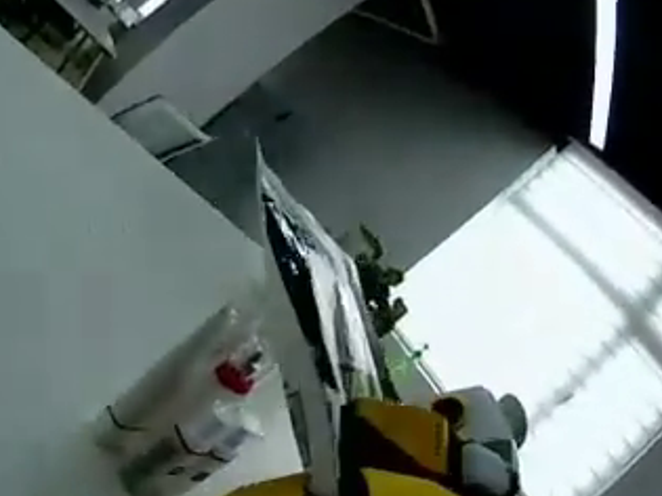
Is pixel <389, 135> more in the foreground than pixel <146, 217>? no
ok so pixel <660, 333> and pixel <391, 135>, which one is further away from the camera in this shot pixel <391, 135>
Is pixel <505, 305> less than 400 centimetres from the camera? yes
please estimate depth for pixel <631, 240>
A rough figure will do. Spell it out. two hundred thirty-one centimetres
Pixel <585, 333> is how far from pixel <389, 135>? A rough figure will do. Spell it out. one hundred ninety-five centimetres
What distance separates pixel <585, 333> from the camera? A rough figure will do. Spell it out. two hundred twenty-four centimetres
